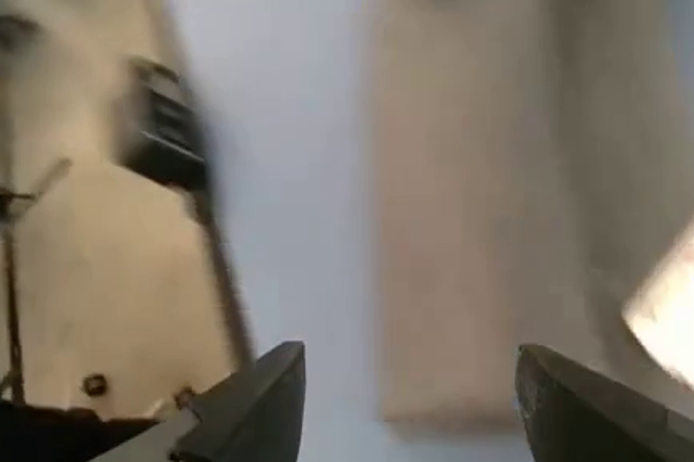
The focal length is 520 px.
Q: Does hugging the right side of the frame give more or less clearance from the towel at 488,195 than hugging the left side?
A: less
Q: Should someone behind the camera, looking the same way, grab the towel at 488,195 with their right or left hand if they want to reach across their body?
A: left
